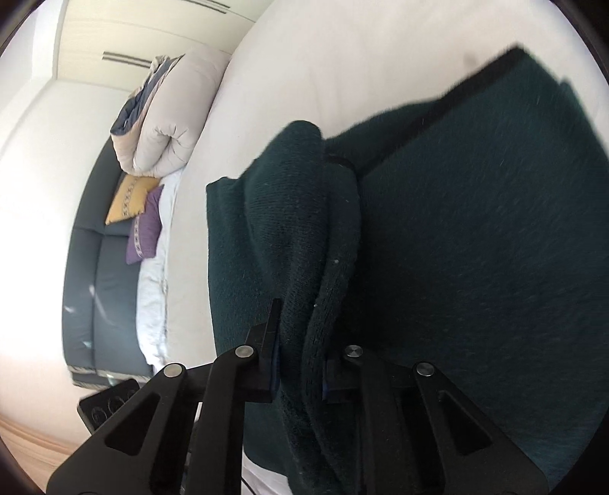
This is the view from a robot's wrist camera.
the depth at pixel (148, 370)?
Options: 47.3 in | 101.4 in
47.3 in

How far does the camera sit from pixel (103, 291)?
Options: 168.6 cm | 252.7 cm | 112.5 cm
112.5 cm

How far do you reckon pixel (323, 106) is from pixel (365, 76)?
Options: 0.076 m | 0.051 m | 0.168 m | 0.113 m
0.051 m

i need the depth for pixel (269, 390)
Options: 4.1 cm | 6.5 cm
6.5 cm

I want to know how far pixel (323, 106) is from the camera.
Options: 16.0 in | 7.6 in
7.6 in

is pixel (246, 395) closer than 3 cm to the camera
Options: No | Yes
No

